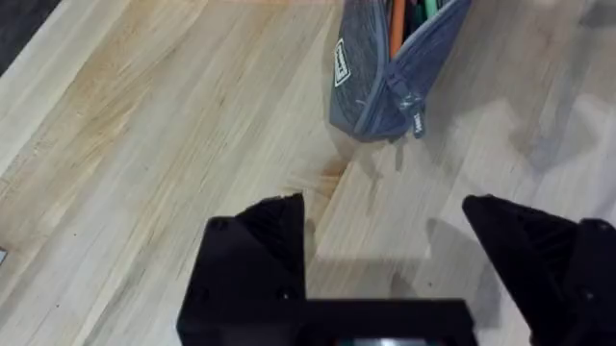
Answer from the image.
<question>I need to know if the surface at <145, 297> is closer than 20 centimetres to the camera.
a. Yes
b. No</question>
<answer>b. No</answer>
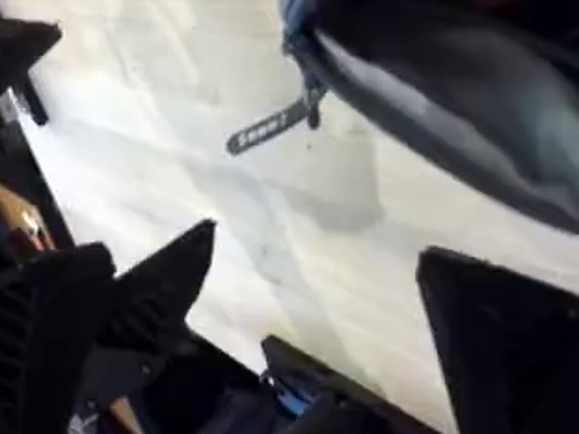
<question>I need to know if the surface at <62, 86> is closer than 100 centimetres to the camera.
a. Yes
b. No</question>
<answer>a. Yes</answer>
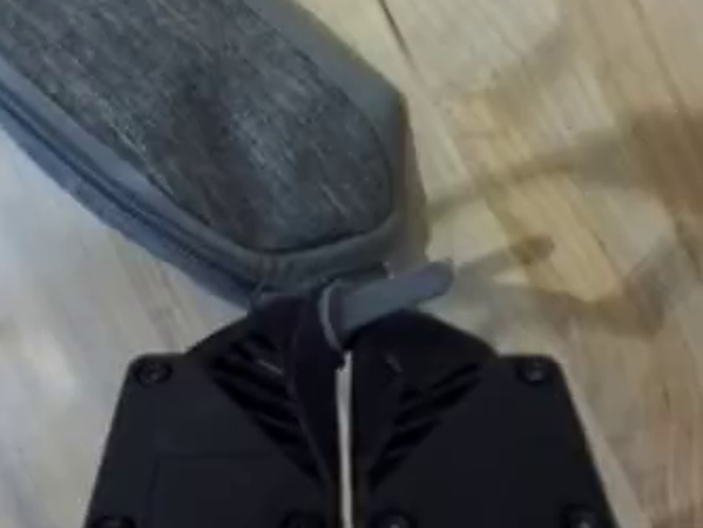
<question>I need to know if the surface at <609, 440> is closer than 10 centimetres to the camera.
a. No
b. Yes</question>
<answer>a. No</answer>
